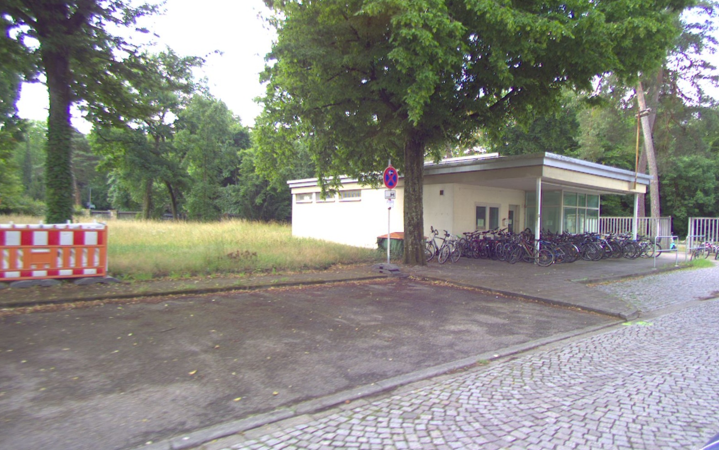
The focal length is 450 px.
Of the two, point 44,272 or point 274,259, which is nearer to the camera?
point 44,272

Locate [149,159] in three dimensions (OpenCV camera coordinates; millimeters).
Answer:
(-22030, -6618, 46751)

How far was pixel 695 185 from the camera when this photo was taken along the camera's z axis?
55365 millimetres

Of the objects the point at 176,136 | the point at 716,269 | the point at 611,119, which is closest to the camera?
the point at 716,269

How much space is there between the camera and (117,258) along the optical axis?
35.2ft

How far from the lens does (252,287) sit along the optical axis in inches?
367

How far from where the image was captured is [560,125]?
189ft

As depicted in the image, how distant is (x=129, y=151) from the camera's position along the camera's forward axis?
45954 millimetres

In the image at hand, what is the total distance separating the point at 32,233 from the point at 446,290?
27.1 ft

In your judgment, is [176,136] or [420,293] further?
[176,136]

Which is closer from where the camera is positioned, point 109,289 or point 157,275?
point 109,289

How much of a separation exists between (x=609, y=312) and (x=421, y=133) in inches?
286

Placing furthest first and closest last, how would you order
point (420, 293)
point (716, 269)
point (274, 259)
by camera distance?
point (716, 269)
point (274, 259)
point (420, 293)

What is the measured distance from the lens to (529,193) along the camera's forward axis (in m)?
25.6

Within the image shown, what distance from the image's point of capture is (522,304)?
8819 mm

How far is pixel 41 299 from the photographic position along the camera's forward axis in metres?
7.09

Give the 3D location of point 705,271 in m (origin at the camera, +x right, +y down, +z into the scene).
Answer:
(12.55, 1.64, 16.46)

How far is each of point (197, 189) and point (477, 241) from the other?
33.9 meters

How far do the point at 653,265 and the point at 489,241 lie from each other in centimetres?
598

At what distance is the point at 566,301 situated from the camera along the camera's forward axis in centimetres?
901

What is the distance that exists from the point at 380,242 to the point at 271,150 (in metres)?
5.09

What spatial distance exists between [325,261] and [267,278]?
292 cm

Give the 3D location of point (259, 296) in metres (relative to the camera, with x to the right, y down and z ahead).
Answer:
(-1.91, 1.31, 8.53)
